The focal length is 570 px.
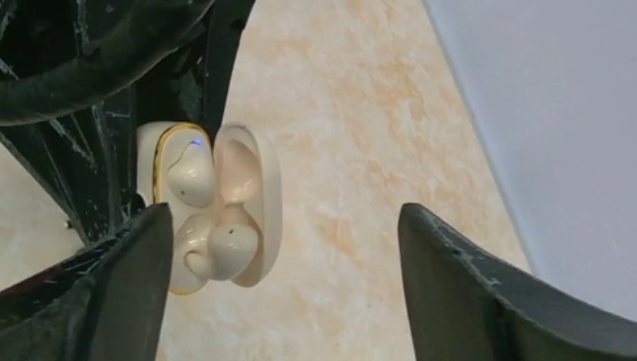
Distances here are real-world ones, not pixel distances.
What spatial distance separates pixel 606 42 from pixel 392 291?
1.122 feet

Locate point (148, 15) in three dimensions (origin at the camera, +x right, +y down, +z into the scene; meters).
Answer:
(-0.031, -0.031, 0.102)

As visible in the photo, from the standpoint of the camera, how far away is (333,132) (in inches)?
22.91

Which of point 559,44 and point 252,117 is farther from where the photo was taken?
point 559,44

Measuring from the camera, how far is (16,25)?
0.162m

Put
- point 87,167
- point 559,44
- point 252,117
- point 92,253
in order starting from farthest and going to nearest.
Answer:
1. point 559,44
2. point 252,117
3. point 87,167
4. point 92,253

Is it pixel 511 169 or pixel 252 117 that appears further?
pixel 511 169

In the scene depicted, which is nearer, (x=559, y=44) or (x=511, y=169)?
(x=559, y=44)

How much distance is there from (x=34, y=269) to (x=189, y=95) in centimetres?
28.0

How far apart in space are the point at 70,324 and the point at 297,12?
0.552m

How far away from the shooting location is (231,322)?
1.561 ft

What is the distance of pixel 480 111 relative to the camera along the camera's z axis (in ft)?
2.360

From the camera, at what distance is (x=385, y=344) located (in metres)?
0.555

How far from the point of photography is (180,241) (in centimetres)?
17.3

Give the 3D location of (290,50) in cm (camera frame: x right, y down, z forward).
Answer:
(-2.9, -13.3, 57.7)

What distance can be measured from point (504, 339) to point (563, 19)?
626 mm

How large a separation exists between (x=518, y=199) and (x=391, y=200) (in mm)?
203

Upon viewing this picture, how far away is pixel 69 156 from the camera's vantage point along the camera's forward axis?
7.10 inches

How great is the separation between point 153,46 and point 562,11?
2.020ft

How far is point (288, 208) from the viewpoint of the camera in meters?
0.531

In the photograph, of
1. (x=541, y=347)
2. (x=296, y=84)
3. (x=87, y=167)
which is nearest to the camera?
(x=541, y=347)

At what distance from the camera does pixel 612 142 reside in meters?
0.617

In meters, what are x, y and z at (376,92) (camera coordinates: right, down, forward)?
(0.064, -0.098, 0.630)
